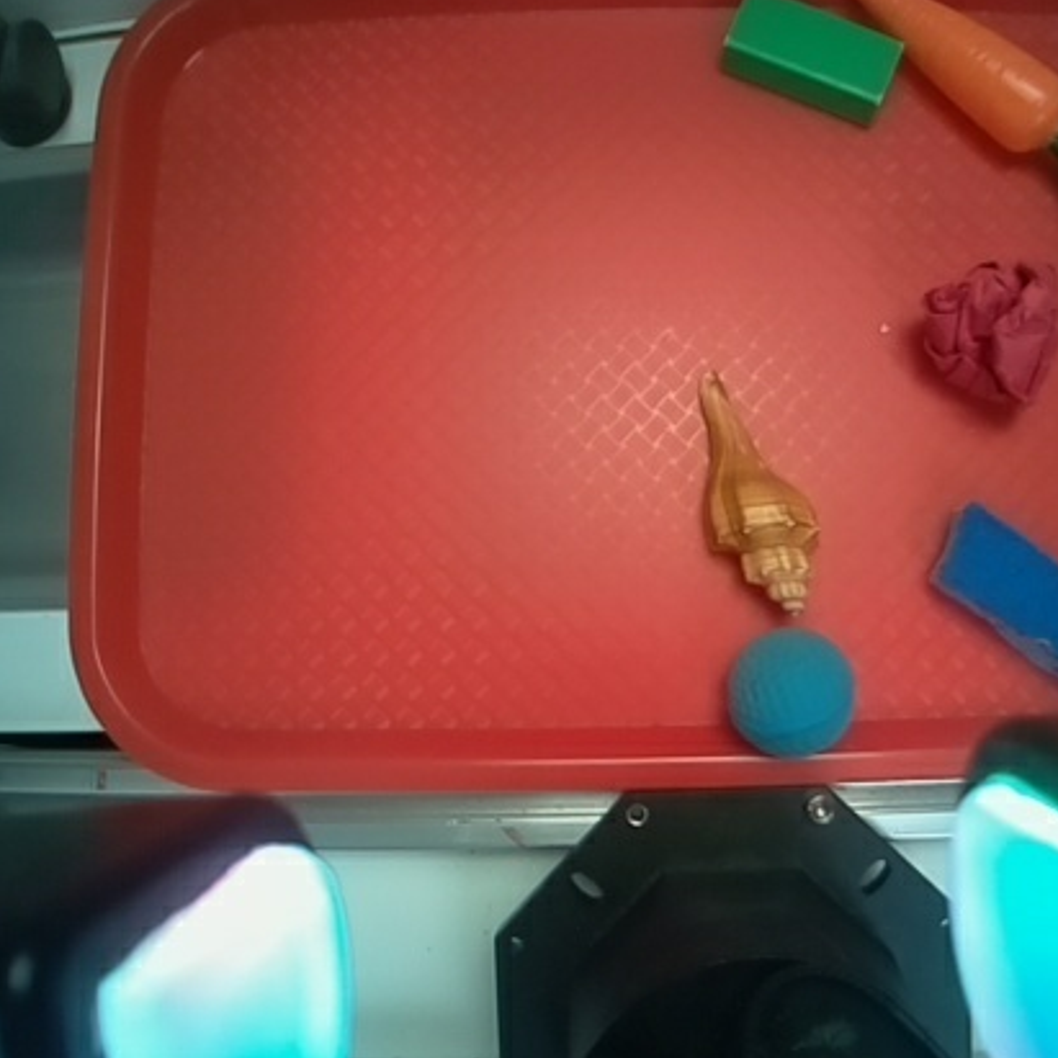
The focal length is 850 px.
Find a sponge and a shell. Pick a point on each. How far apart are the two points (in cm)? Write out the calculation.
Sponge: at (1030, 595), depth ≈ 28.4 cm
Shell: at (755, 503), depth ≈ 27.4 cm
Gap across the image ≈ 9.9 cm
Depth gap = 28.4 - 27.4 = 1.0 cm
Distance = sqrt(gap across the image^2 + depth gap^2) = sqrt(9.9^2 + 1.0^2) = 10.0 cm
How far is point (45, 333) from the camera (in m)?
0.308
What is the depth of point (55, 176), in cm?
31.3
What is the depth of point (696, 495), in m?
0.294
